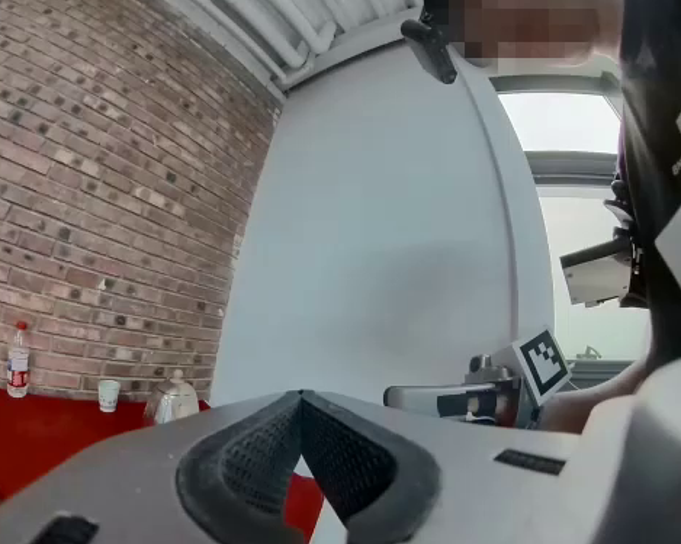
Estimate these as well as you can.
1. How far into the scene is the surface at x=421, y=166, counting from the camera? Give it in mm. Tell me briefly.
The range from the camera to the surface at x=421, y=166 is 739 mm.
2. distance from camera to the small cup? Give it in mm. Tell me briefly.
The small cup lies at roughly 363 mm from the camera.
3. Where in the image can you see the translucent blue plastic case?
I can't spot any translucent blue plastic case.
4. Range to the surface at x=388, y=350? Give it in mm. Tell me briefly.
The depth of the surface at x=388, y=350 is 597 mm.
